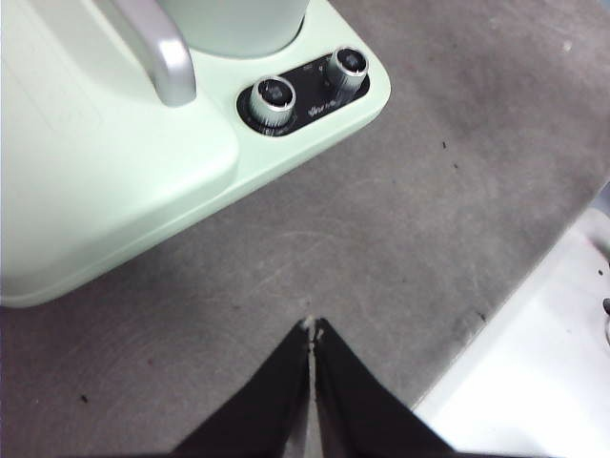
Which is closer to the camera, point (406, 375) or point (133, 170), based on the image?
point (133, 170)

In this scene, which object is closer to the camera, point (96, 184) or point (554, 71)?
point (96, 184)

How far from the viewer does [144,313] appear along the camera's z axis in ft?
0.997

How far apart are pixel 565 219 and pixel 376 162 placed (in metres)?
0.227

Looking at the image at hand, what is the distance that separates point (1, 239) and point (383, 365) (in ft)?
0.874

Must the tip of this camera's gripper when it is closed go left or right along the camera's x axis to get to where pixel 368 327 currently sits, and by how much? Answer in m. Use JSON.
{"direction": "right", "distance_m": 0.045}

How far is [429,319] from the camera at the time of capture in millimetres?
372

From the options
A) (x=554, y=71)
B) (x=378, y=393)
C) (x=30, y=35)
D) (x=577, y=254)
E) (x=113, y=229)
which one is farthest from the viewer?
(x=554, y=71)

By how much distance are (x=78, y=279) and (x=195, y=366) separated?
0.098 meters

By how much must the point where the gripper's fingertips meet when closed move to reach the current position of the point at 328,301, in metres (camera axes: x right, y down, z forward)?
(0.012, 0.028, 0.227)

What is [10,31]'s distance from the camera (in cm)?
26.1

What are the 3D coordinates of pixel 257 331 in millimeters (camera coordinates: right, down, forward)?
(-41, 76, 323)

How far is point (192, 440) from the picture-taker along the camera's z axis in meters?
0.070

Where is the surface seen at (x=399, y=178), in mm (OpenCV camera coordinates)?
(87, -50, 428)

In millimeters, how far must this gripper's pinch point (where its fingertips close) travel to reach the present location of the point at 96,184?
175

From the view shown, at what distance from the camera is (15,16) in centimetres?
26.6

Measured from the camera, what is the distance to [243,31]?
1.077 feet

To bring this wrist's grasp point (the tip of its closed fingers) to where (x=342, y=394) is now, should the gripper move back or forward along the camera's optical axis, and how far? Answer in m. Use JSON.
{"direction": "back", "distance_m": 0.042}

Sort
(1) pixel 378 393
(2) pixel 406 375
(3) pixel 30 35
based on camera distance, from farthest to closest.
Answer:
(2) pixel 406 375, (3) pixel 30 35, (1) pixel 378 393

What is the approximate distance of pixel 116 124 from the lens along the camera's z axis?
257 mm

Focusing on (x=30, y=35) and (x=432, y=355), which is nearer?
(x=30, y=35)

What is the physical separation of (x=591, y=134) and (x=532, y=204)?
178 mm

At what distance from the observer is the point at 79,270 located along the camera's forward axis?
246mm

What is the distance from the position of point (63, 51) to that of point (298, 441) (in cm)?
27.3

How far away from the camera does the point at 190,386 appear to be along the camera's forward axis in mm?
294

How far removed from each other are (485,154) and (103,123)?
0.388 metres

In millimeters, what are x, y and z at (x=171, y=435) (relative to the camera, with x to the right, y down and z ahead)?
(-90, 132, 279)
